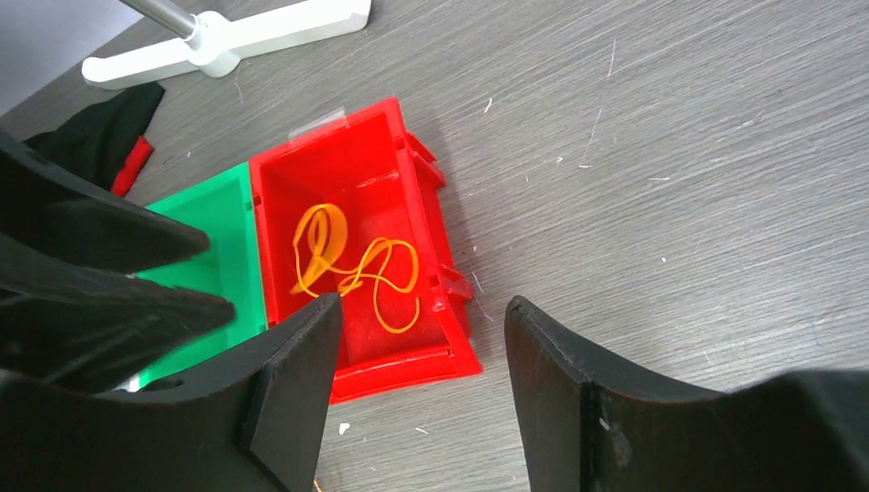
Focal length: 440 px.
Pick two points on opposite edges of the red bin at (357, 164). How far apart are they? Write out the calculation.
True size ≈ 18.2 cm
Opposite edges: (332, 123), (387, 390)
Size in the image = √((387 - 332)² + (390 - 123)²) = 273 px
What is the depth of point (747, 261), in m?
0.263
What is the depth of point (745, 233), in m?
0.266
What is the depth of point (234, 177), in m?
0.321
